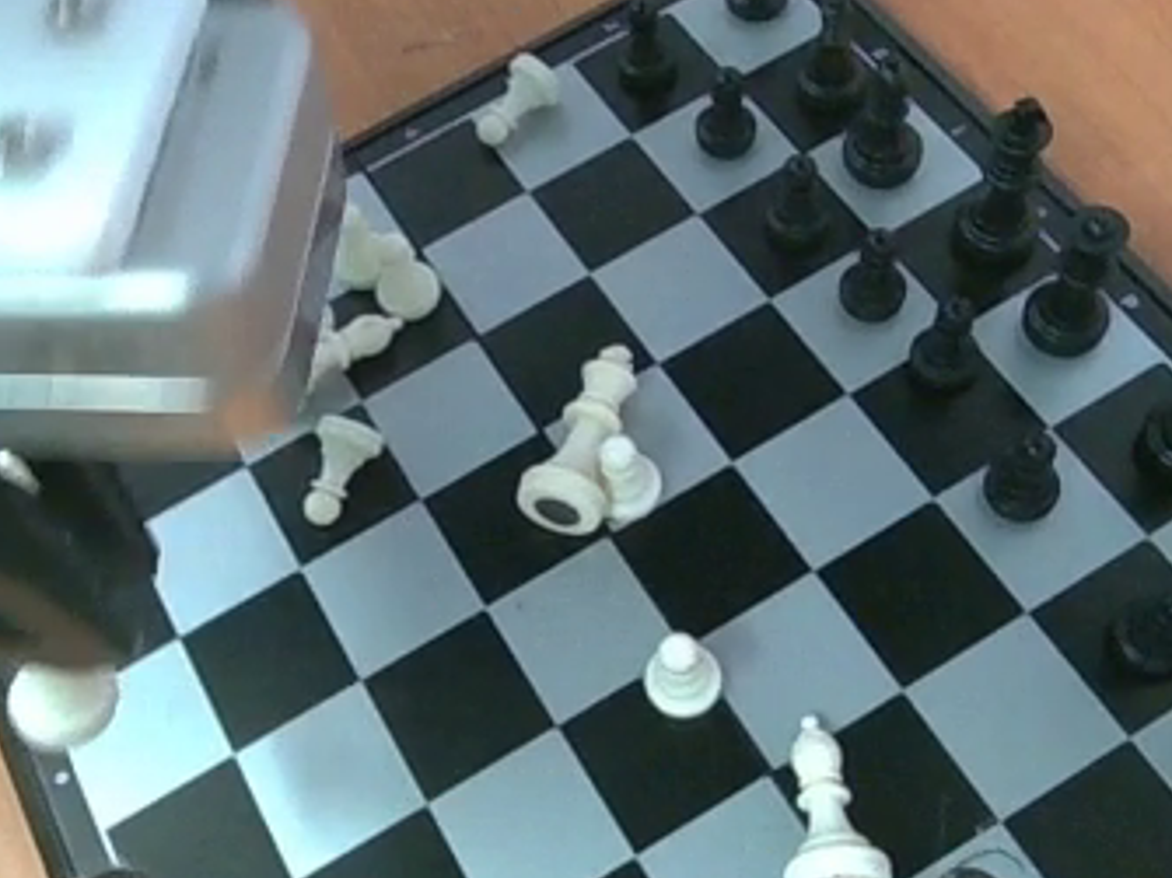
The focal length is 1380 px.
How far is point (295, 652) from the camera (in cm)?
30.6
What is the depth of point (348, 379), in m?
0.336
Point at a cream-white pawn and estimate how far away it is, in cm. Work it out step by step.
Location: (533, 85)
Edge pixels: (479, 136), (548, 67)
Span in pixels = sqrt((548 - 479)**2 + (136 - 67)**2) = 98 px
Physical span ~ 2.5 cm
Depth = focal length * physical span / span in pixels = 1380 * 2.5 / 98 = 35.2 cm
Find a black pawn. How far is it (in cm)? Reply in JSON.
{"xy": [876, 288], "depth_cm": 31.8}
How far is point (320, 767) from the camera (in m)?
0.293
